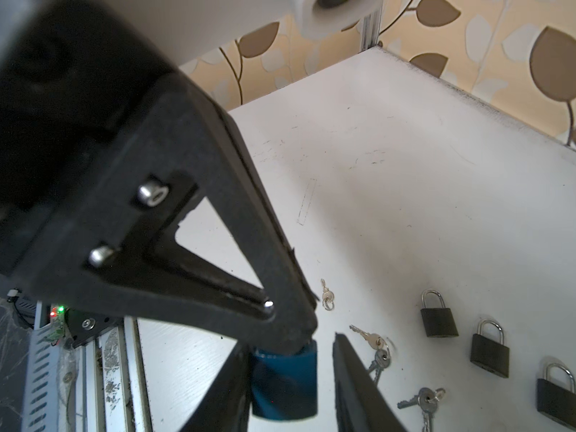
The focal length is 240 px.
Input: In this picture, how far from the camera is the key at pixel [375, 341]? (in metres) Leave out the unit.
Output: 0.282
Input: how long is the black padlock at pixel [490, 353]
(in metres) Leave out the unit.
Output: 0.055
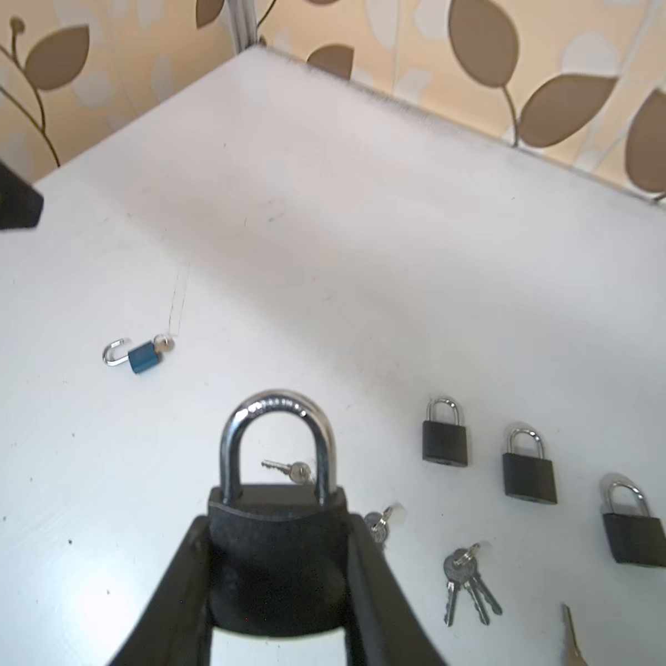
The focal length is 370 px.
Input: In this picture, how far from the camera is the black padlock at pixel [527, 473]? (in metres) Leave out the unit.
Output: 0.275
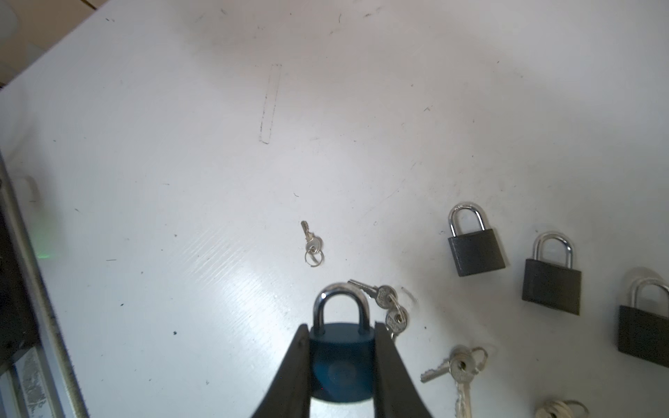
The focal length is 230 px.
Input: In this picture, how far from the camera is the blue padlock at pixel [340, 343]? (in metres) Leave out the unit.
Output: 0.078
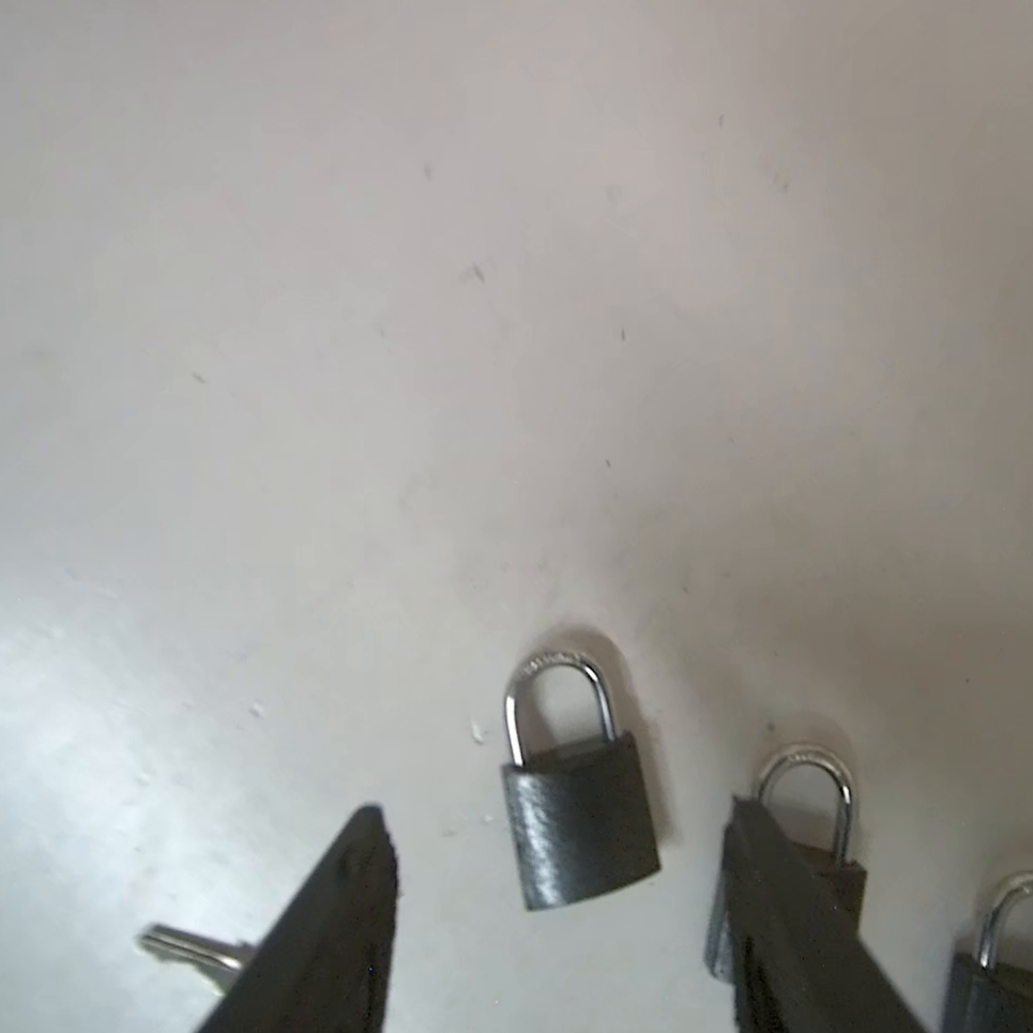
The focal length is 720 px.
Input: In this picture, how far from the camera is the black padlock at pixel [581, 822]? (in metres) Leave out the unit.
Output: 0.163
